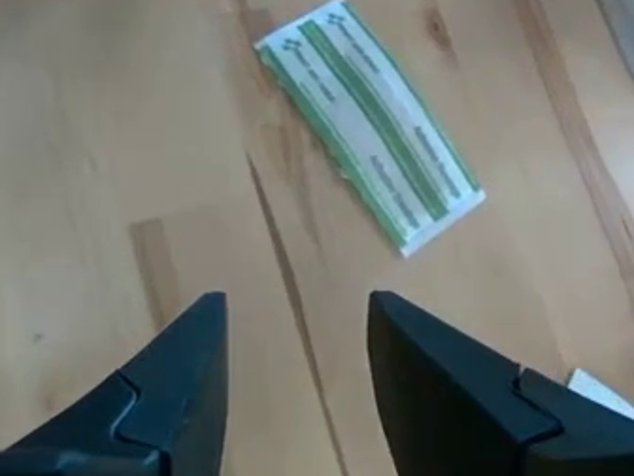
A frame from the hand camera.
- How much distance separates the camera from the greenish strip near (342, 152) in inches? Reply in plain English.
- About 8.2 inches.
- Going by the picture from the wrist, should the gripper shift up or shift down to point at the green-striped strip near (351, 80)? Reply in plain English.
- Go up.
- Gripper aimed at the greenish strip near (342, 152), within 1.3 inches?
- yes
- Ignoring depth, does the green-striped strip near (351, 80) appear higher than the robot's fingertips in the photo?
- Yes.
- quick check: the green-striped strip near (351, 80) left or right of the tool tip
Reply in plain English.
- The answer is right.
